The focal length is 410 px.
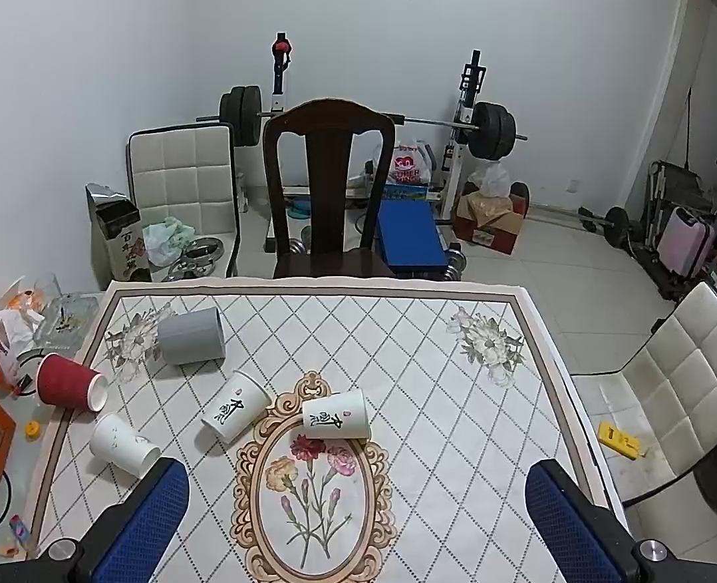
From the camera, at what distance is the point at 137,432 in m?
0.490

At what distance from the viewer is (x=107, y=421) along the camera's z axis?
47.2cm

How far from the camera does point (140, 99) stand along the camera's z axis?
4.394 ft

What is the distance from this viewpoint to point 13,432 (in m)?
0.491

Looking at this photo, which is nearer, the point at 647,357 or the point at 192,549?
the point at 192,549

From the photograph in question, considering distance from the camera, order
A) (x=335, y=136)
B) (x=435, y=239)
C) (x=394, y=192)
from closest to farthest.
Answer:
1. (x=335, y=136)
2. (x=435, y=239)
3. (x=394, y=192)

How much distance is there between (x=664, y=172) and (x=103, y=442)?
3.385 meters

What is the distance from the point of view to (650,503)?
1.039m

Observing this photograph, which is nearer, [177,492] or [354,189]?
[177,492]

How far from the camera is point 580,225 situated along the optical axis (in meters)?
2.822

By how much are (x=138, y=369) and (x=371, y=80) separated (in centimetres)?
204.5

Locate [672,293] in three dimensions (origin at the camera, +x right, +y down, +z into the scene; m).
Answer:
(2.129, -0.068, 2.190)

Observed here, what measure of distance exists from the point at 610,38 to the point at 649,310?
1.784 meters

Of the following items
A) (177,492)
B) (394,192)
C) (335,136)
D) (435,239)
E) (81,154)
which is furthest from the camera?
(394,192)

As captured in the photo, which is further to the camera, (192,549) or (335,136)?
(335,136)

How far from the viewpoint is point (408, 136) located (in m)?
2.356

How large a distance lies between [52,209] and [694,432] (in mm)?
1840

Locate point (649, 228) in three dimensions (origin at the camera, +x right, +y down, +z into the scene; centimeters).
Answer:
(220.2, -55.6, 253.3)

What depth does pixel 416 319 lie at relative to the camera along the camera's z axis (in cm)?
77.3

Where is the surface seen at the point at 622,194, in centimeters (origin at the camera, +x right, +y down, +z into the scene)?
(205.6, -82.9, 268.9)

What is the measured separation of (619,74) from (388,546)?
2.977 m

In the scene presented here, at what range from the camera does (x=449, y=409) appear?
62.0cm

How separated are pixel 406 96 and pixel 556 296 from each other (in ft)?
4.622
